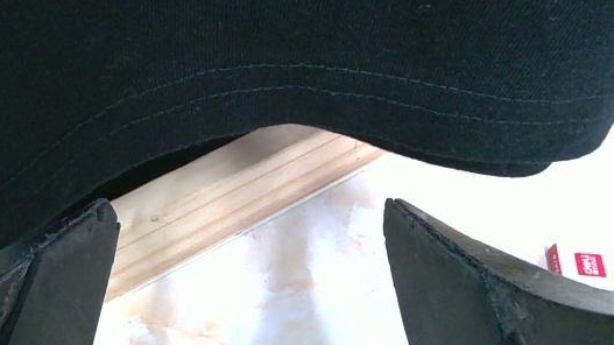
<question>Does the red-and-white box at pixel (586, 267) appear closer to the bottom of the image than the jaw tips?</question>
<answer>yes</answer>
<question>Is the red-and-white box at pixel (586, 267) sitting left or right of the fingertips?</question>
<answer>right</answer>
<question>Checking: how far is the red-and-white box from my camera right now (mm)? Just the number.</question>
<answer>189</answer>
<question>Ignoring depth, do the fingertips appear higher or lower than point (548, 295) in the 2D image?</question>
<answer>higher</answer>
